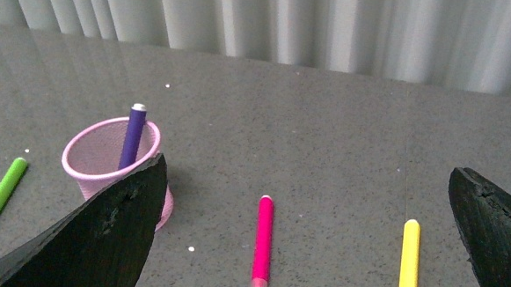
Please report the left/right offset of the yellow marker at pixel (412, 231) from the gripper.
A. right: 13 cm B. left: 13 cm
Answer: A
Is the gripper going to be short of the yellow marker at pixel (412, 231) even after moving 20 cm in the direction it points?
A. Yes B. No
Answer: B
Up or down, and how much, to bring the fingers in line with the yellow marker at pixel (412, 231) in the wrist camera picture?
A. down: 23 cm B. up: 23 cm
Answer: A
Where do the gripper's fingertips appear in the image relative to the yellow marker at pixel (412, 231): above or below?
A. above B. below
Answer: A
